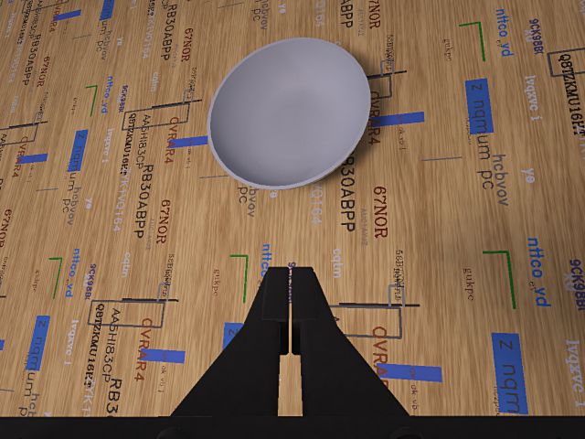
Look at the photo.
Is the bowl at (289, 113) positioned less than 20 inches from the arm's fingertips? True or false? true
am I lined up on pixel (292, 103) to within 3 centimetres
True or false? false
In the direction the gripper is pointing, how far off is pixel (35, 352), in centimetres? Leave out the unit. 18.7
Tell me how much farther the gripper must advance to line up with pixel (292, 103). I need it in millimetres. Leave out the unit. 252
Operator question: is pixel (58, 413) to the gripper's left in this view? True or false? true
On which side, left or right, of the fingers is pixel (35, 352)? left
